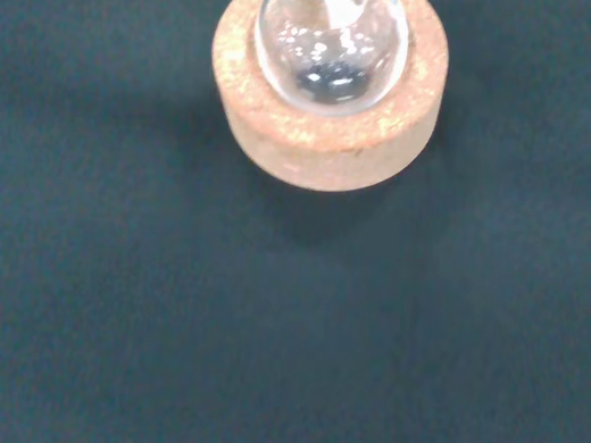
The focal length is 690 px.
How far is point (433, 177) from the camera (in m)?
0.24
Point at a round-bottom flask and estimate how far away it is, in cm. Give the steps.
Position in the image: (332, 32)
Opposite edges: (255, 41), (408, 41)
Size in the image = 408 - 255 = 153 px
Physical size ≈ 4.8 cm
Depth = focal length * physical size / size in the image = 690 * 4.8 / 153 = 21.6 cm
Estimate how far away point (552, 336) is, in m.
0.22
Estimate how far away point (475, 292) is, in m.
0.22
